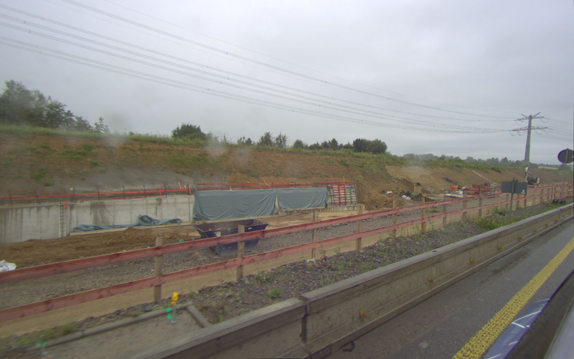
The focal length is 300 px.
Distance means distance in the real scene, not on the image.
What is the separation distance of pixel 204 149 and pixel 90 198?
15175 millimetres

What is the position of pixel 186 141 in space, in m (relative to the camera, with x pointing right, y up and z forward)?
(-12.71, 4.32, 39.00)

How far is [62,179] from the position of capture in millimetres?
26047

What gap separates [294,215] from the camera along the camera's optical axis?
3308 cm

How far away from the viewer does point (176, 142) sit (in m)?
37.6

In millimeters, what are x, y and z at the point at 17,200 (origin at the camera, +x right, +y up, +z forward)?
(-20406, -1805, 22807)

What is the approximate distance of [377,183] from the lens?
51238 mm

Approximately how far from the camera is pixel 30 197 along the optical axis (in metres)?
22.5

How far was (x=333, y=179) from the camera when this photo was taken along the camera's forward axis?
42.3 metres

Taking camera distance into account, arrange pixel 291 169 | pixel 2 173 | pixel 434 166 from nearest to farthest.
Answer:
pixel 2 173 → pixel 291 169 → pixel 434 166

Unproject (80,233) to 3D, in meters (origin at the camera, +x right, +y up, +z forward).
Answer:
(-15.41, -4.21, 22.61)

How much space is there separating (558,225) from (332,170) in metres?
40.0

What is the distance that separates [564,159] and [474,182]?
227 ft

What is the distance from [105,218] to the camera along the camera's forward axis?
2477 cm

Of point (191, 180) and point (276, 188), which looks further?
point (276, 188)

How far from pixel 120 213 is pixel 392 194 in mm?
38366

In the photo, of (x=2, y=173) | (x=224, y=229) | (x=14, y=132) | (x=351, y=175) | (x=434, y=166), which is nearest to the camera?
(x=224, y=229)

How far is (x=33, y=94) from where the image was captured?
1613 inches

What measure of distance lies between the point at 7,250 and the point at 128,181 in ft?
42.1

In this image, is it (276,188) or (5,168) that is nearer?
(5,168)

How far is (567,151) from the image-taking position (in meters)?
15.9

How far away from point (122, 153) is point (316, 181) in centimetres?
2498

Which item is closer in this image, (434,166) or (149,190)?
(149,190)
